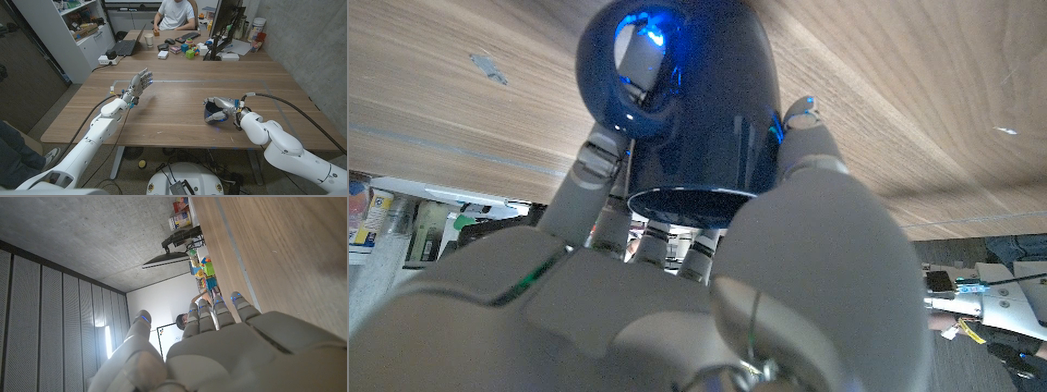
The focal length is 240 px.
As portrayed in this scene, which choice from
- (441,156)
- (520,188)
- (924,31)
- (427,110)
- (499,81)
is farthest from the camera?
(520,188)

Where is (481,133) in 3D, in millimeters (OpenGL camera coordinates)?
(-212, 64, -243)

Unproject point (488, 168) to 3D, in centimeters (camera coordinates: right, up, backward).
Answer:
(-27.1, 4.1, -32.1)

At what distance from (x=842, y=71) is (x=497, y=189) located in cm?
49.5

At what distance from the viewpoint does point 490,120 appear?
22.0 cm

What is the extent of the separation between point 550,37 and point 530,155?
173mm

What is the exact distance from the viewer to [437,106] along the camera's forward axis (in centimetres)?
20.9

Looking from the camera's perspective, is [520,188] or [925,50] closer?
[925,50]

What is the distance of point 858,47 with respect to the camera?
0.13 meters

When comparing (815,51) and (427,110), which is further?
(427,110)

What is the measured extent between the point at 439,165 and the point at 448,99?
0.622ft

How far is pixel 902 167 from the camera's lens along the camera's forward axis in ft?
0.80

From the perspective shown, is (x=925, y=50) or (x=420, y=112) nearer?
(x=925, y=50)

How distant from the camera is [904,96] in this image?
16.2cm

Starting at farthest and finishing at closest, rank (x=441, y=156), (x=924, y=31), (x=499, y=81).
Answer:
(x=441, y=156) → (x=499, y=81) → (x=924, y=31)

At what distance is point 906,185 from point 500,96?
41.3 centimetres

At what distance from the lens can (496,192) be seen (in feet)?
1.38

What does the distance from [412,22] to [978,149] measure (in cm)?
42.0

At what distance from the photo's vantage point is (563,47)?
0.481 ft

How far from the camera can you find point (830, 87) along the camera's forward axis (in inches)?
6.30

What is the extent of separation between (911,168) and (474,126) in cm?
43.2

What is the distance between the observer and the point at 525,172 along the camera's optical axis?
32.4 centimetres

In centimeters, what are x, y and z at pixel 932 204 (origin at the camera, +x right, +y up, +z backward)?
(31.8, -0.3, -32.1)
